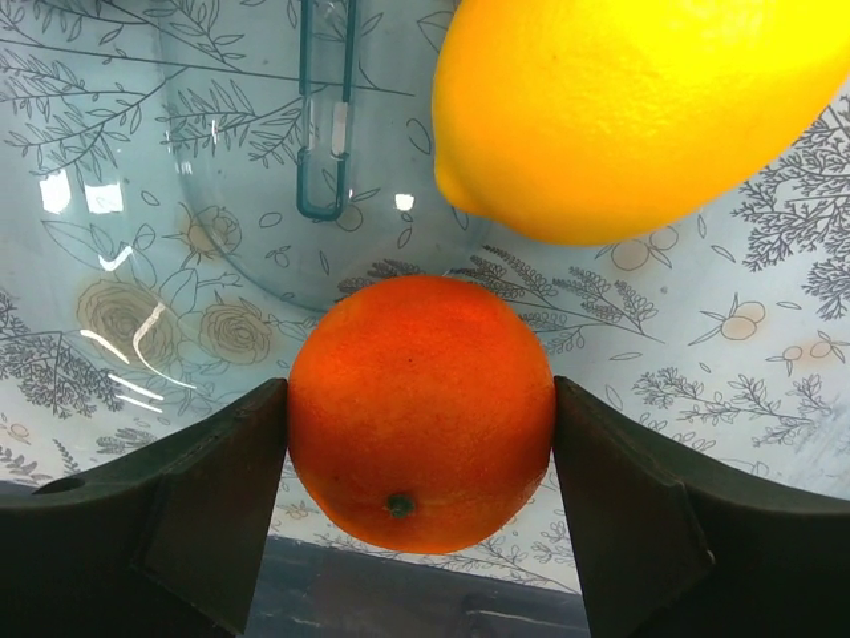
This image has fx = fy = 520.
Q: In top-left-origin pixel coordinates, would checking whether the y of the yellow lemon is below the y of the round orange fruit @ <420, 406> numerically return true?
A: Yes.
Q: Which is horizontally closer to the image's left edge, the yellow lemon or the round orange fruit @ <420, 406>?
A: The round orange fruit.
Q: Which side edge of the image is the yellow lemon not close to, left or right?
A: Left.
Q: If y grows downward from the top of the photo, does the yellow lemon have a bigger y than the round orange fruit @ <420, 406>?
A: No.
